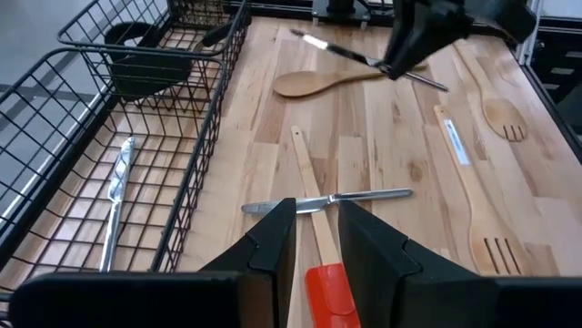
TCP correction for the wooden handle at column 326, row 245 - right by 2.7 centimeters, then down by 14.6 centimeters
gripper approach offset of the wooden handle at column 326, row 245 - 19.4 centimeters
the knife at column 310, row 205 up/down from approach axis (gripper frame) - down by 11.7 centimeters
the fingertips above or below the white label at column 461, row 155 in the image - below
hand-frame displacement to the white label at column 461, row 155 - right by 23.9 centimeters, then down by 7.6 centimeters, then forward by 31.9 centimeters
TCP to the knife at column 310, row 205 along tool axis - 23.7 centimeters
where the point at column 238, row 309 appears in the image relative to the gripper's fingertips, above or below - below
